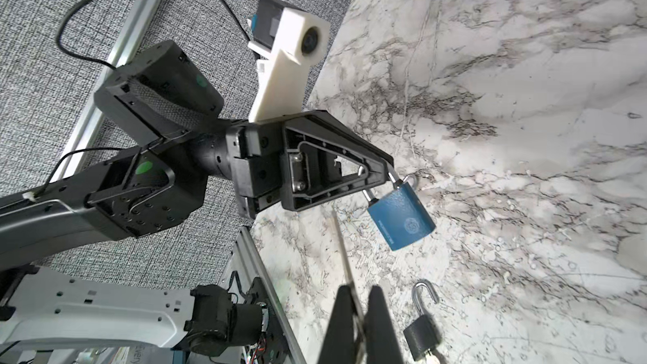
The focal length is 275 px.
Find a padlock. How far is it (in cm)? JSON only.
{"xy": [402, 218], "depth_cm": 18.3}
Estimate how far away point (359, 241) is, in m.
0.417
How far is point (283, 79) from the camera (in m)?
0.208
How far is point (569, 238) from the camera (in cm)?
23.1
